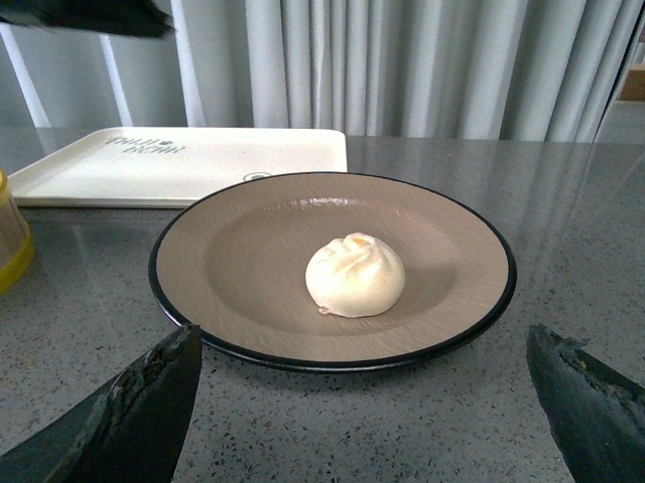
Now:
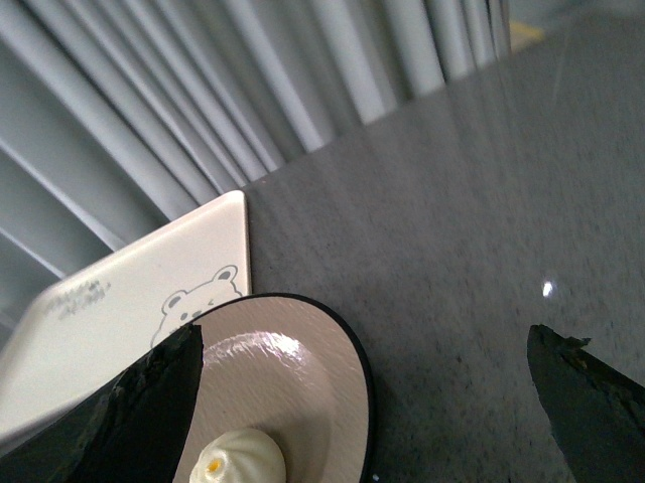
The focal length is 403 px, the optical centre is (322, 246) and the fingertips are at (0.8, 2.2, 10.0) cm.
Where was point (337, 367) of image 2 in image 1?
[466, 238]
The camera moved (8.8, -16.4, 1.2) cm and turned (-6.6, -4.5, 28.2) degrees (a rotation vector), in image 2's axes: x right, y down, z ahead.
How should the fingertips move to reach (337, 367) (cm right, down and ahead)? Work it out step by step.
Same point in image 1: (466, 238)
Lens distortion: small
With the camera's turn undone = (466, 238) rotated by (6.6, 4.5, -28.2) degrees = (471, 113)
Disparity in y = 113 - 367 = -254 px
Pixels from centre = 113 - 246 = -133 px
Depth = (focal length × move down - pixels from centre × move ahead) / disparity = (403 × (-16.4) - (-133) × 1.2) / (-254) = (-6609.2 - (-159.6)) / (-254) = -6449.6 / (-254) = 25.4 cm
Right of the camera = (x - centre x) × depth / focal length = (337 - 322) × 25.4 / 403 = 0.9 cm
Down from the camera = (y - centre y) × depth / focal length = (367 - 246) × 25.4 / 403 = 7.6 cm
From the fingertips = (right, down, depth) - fingertips = (0.9, 7.6, 25.4) - (0.8, 2.2, 10.0) = (0.1, 5.4, 15.4) cm
Between the fingers? no
